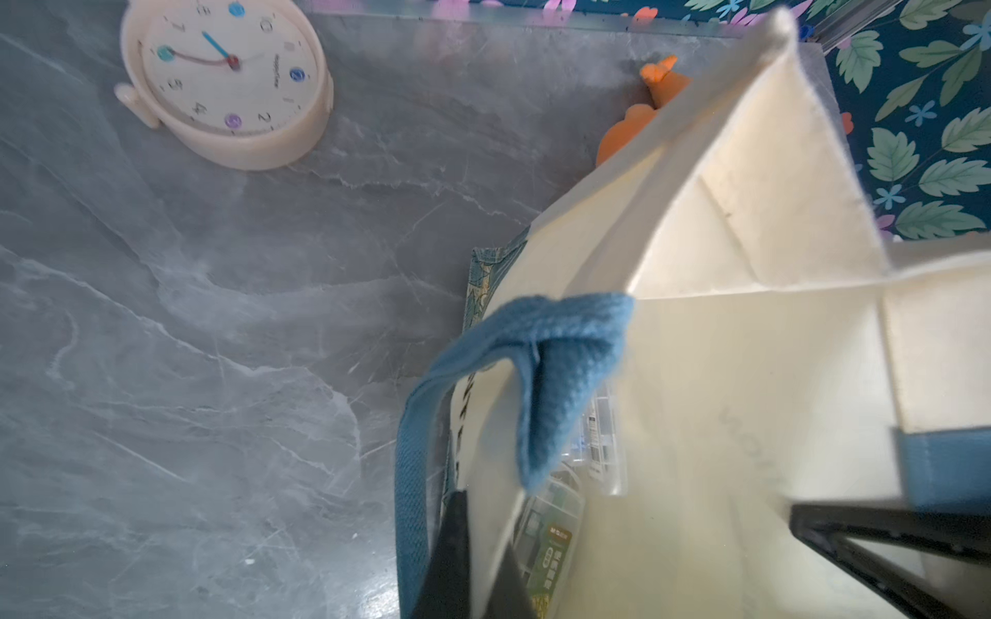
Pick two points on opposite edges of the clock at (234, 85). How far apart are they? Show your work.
True span ~ 15.9 cm
Edge pixels: (116, 85), (333, 85)
Span in the image = 333 - 116 = 217 px
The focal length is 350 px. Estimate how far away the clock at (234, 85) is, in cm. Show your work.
Depth = focal length * true span / span in the image = 350 * 15.9 / 217 = 25.6 cm
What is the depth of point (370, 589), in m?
0.26
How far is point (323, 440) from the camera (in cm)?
26.3
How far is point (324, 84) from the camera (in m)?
0.26
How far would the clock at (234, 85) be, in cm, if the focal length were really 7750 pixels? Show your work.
Depth = focal length * true span / span in the image = 7750 * 15.9 / 217 = 567.9 cm
